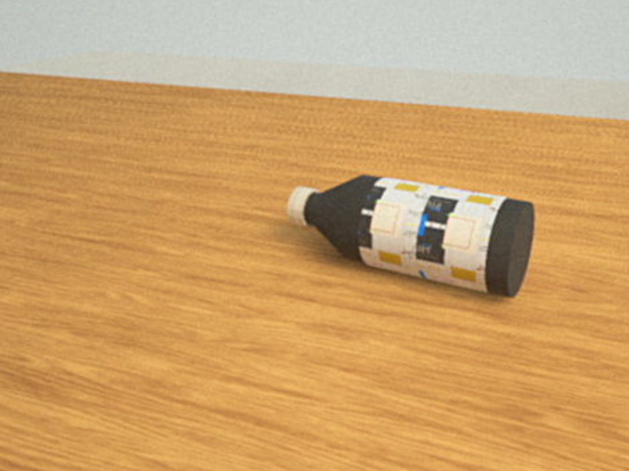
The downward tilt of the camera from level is 24°.
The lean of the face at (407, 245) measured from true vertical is 4°.
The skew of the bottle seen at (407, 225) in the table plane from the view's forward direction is 57°.
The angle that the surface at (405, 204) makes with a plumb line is 53°.
